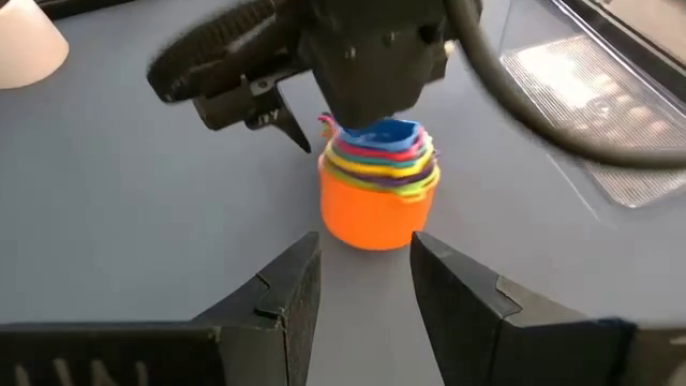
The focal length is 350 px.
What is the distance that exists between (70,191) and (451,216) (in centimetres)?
33.7

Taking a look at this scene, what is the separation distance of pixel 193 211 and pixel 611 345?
0.985 feet

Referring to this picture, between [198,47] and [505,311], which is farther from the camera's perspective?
[198,47]

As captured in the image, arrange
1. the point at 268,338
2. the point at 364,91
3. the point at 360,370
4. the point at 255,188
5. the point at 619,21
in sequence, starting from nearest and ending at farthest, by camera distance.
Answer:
the point at 268,338, the point at 364,91, the point at 360,370, the point at 255,188, the point at 619,21

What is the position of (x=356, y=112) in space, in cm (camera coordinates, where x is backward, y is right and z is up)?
(-15.6, 0.6, 3.5)

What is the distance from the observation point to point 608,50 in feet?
1.180

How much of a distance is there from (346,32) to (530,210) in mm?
212

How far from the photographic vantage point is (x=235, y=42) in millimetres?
166

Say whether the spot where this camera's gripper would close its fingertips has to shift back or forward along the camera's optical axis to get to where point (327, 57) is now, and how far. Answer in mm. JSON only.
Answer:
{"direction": "forward", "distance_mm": 34}

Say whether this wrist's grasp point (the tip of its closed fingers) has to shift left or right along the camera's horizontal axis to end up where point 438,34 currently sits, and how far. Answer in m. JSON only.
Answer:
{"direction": "right", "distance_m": 0.028}

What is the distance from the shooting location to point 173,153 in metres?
0.331

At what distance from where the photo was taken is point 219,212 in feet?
0.946

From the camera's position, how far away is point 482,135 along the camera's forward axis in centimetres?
31.0

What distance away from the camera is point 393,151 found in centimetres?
20.6

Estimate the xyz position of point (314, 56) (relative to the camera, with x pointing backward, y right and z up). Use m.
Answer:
(-0.148, -0.012, 0.058)

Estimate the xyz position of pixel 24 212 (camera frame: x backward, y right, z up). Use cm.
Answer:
(-30.5, -28.2, -1.9)

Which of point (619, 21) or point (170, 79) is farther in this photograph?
point (619, 21)

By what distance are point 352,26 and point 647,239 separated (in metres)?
0.272

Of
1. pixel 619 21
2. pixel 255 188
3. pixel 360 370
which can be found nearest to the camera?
pixel 360 370

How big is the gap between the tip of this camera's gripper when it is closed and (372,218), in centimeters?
11.2

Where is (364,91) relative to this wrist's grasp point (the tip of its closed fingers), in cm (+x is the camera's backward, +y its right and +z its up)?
(-4.0, -0.1, 6.1)

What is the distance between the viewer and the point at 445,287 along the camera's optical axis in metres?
0.079

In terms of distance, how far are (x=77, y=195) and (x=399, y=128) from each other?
0.293 metres

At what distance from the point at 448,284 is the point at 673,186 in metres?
0.313

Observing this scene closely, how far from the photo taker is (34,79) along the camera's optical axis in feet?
1.302

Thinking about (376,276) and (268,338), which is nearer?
(268,338)

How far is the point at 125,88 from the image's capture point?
0.384 meters
